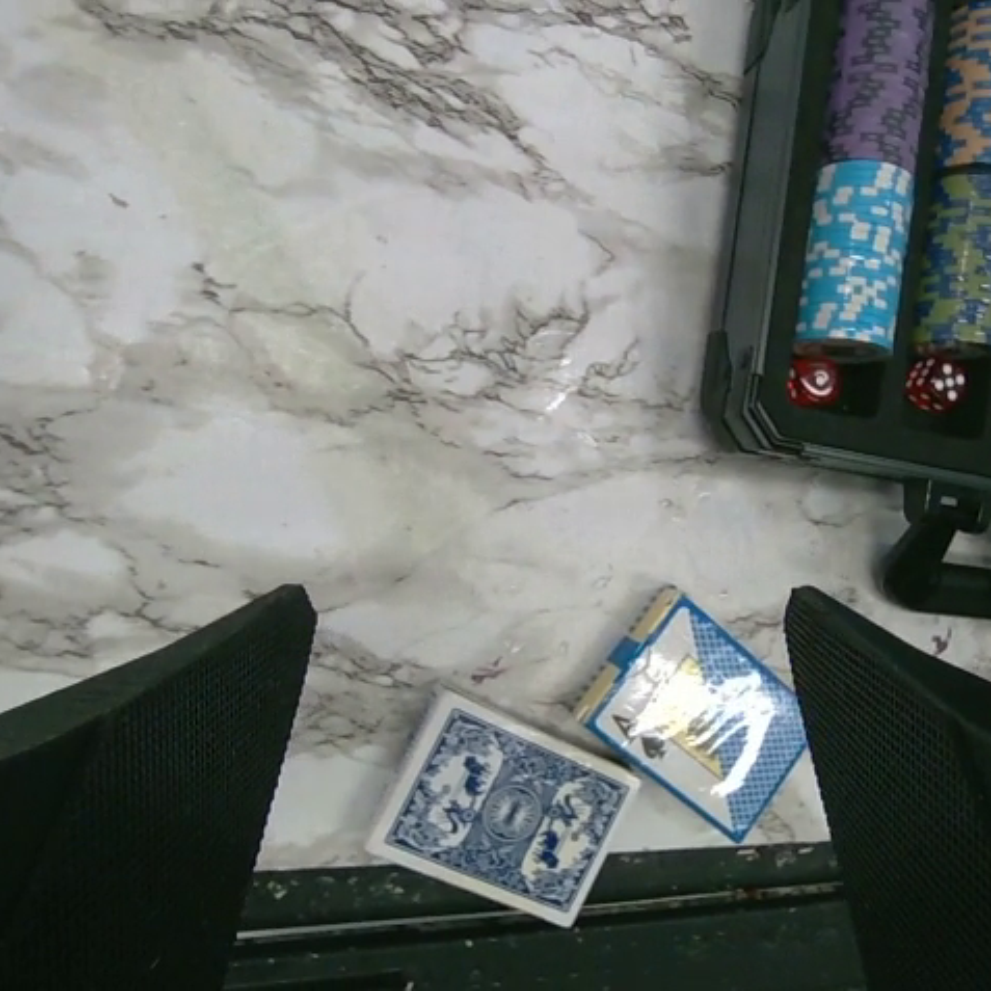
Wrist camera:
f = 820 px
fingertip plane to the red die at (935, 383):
6.6 in.
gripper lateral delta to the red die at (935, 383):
Right: 5.9 in.
